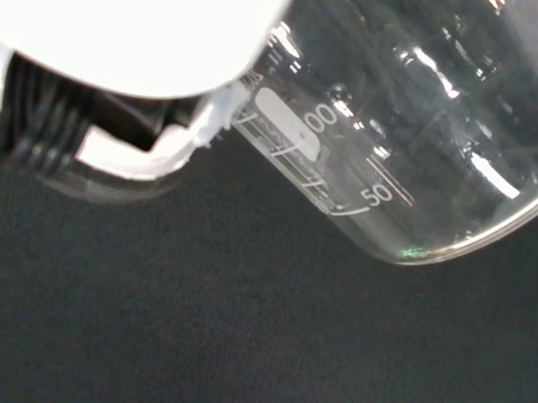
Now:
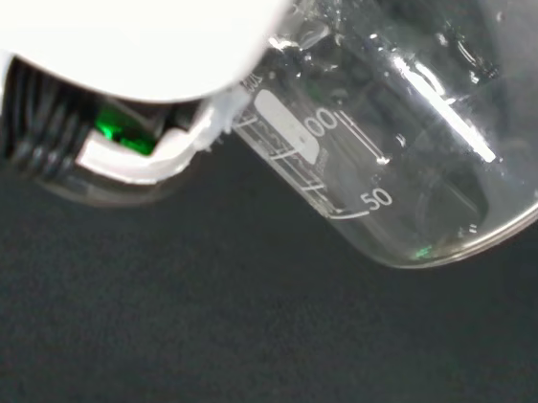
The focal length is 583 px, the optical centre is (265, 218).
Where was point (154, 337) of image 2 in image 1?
[135, 266]
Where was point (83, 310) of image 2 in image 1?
[61, 243]
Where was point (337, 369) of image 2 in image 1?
[314, 286]
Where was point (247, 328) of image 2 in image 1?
[227, 254]
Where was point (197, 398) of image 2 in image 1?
[180, 321]
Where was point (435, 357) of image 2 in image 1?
[405, 271]
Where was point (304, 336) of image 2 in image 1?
[283, 258]
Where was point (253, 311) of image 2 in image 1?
[232, 237]
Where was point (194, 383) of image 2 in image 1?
[177, 307]
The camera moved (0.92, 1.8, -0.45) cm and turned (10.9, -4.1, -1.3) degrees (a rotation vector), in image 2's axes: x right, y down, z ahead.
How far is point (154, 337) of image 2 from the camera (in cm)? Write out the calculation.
Match in image 1: (135, 266)
Lens distortion: small
Without the rotation = (135, 266) rotated by (-10.9, 4.1, 1.3) degrees = (172, 377)
Parallax in y = 377 − 337 = 40 px
Pixels from centre = 377 − 218 = 159 px
Depth = (focal length × move down − pixels from centre × move ahead) / parallax = (583 × 1.8 − 159 × (-0.45)) / 40 = (1049.4 − (-71.55)) / 40 = 1120.95 / 40 = 28.0 cm
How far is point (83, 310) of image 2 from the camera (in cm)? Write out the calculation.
Match in image 1: (61, 243)
Lens distortion: small
Without the rotation = (61, 243) rotated by (-10.9, 4.1, 1.3) degrees = (101, 350)
Parallax in y = 350 − 310 = 40 px
Pixels from centre = 350 − 218 = 132 px
Depth = (focal length × move down − pixels from centre × move ahead) / parallax = (583 × 1.8 − 132 × (-0.45)) / 40 = (1049.4 − (-59.4)) / 40 = 1108.8 / 40 = 27.7 cm
